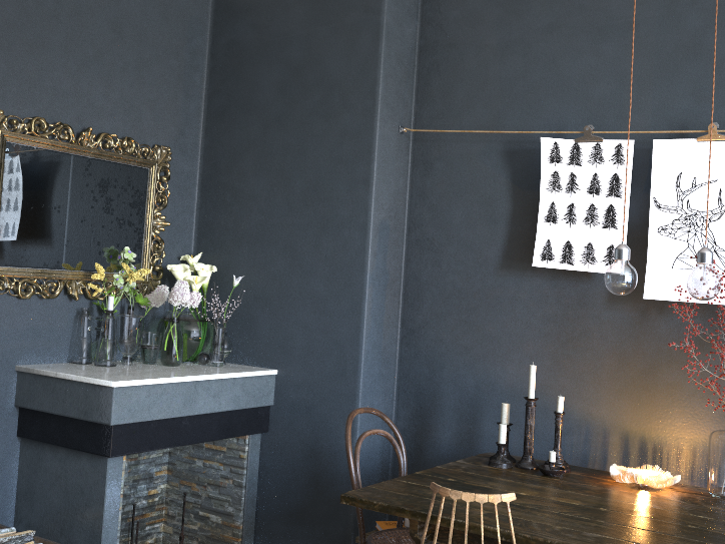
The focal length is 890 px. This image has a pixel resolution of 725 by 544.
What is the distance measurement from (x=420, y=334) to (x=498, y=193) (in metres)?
0.76

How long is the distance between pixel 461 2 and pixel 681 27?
1061mm

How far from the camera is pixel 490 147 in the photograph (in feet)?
13.3

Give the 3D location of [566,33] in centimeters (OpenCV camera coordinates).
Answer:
(90, -105, 388)

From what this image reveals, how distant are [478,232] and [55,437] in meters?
2.02

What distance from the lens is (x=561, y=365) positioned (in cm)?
382

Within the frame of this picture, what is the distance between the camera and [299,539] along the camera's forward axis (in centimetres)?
418

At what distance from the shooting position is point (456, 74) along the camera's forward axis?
4174 millimetres

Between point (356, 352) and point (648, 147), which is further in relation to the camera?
point (356, 352)

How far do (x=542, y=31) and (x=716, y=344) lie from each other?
5.10 feet

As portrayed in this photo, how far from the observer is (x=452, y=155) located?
4.17 meters

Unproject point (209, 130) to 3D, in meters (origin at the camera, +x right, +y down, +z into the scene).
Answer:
(-0.80, -0.74, 4.63)

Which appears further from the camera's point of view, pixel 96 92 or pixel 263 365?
pixel 263 365

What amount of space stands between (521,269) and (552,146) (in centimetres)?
57

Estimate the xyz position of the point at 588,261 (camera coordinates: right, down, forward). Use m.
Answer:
(0.94, -0.04, 3.68)

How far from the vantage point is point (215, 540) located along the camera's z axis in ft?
14.2

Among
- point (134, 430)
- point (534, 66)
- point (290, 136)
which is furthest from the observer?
point (290, 136)

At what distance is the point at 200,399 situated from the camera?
3.89 meters

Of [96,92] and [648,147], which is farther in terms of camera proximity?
[96,92]

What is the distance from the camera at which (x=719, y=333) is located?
3176mm

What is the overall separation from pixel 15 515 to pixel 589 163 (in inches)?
112

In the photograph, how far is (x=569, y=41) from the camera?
3.86 meters

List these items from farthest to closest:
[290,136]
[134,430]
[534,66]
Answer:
1. [290,136]
2. [534,66]
3. [134,430]
